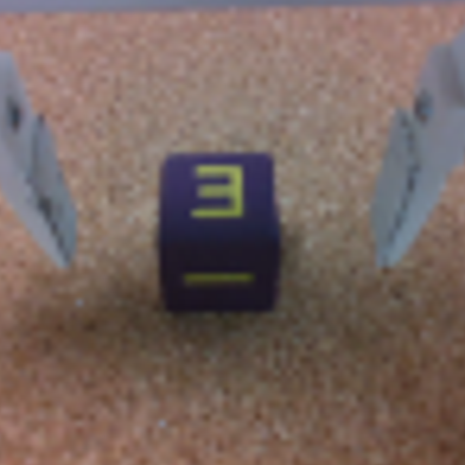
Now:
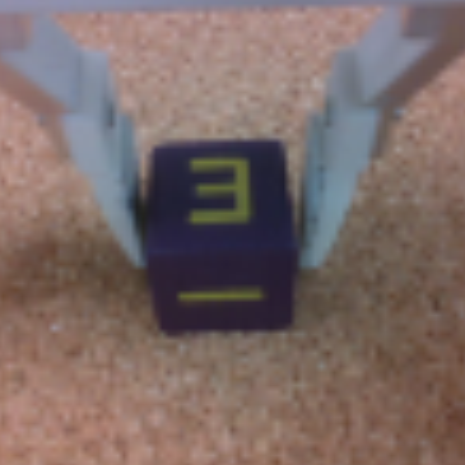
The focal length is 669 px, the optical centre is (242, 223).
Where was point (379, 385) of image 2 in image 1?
[345, 357]
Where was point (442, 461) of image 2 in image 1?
[395, 417]
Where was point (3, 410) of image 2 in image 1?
[32, 370]
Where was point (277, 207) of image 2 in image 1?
[264, 205]
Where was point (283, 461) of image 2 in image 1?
[264, 414]
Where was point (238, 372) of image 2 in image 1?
[230, 343]
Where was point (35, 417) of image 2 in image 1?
[59, 375]
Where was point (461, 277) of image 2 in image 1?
[419, 272]
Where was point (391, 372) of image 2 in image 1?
[356, 346]
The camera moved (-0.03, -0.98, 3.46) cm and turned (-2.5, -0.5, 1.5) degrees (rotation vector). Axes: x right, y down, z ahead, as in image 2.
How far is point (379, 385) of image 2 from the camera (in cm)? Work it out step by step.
Same point in image 1: (345, 357)
Lens distortion: small
Corrected for the turn = (345, 357) rotated by (2.5, 0.5, -1.5) degrees = (353, 324)
Disparity in y = 324 - 385 = -61 px
Pixels from centre = 324 - 223 = 101 px
Depth = (focal length * move down - pixels from centre * move ahead) / disparity = (669 * (-0.98) - 101 * 3.46) / (-61) = (-655.62 - 349.46) / (-61) = -1005.08 / (-61) = 16.5 cm
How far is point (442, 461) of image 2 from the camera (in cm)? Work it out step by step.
Same point in image 1: (395, 417)
Lens distortion: small
Corrected for the turn = (395, 417) rotated by (2.5, 0.5, -1.5) degrees = (404, 382)
Disparity in y = 382 - 461 = -79 px
Pixels from centre = 382 - 223 = 159 px
Depth = (focal length * move down - pixels from centre * move ahead) / disparity = (669 * (-0.98) - 159 * 3.46) / (-79) = (-655.62 - 550.14) / (-79) = -1205.76 / (-79) = 15.3 cm
